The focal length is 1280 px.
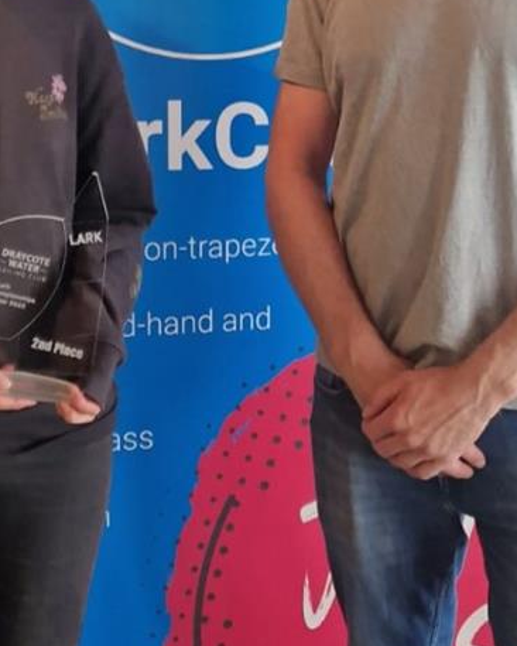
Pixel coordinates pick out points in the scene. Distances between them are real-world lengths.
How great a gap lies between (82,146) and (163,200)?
0.35m

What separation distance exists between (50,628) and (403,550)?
45cm

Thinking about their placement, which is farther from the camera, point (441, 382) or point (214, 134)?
point (214, 134)

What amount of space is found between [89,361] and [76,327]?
0.15ft

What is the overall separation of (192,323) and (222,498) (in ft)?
0.94

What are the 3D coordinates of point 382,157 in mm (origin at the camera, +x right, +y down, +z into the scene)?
(150, -201, 1550)

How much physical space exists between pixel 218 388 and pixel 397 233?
57cm

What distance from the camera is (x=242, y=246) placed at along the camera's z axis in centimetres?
199

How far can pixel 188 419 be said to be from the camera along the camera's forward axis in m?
2.02

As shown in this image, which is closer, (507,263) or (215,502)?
(507,263)

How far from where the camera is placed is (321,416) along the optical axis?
1.69m

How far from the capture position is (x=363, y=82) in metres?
1.55

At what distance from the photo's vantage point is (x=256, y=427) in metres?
2.06

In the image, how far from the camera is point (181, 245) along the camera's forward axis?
197cm

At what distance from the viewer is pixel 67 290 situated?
1580mm

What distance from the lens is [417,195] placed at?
1.54m

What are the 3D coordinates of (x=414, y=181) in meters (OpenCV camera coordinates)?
(0.19, -0.17, 1.53)

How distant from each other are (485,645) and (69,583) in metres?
0.85

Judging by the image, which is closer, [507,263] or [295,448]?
[507,263]

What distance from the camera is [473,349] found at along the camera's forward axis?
1.54 metres

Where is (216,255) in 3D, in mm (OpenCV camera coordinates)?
(-65, -106, 1987)
